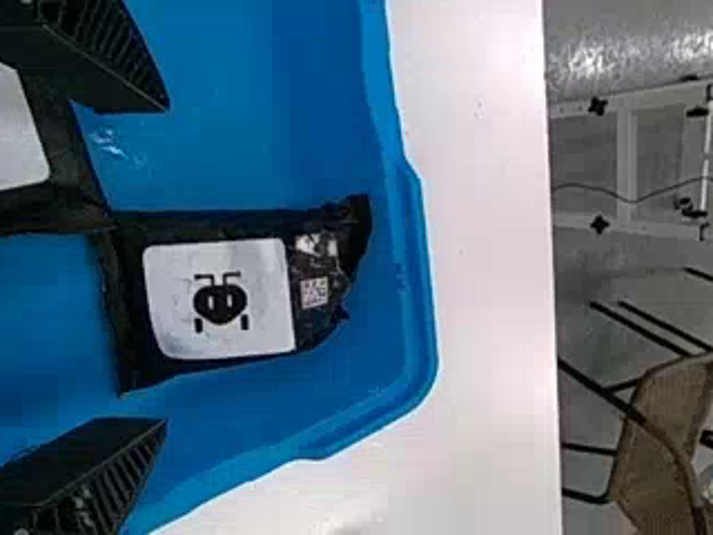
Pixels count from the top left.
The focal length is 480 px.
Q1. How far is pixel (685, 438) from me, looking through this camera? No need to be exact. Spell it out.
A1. fifty-five inches

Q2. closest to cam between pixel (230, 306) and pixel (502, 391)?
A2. pixel (230, 306)

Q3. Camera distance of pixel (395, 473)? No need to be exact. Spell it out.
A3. fourteen inches

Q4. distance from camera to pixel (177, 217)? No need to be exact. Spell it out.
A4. nine inches

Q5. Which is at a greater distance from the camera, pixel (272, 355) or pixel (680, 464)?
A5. pixel (680, 464)

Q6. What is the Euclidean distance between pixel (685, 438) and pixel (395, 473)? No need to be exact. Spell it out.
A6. fifty-seven inches

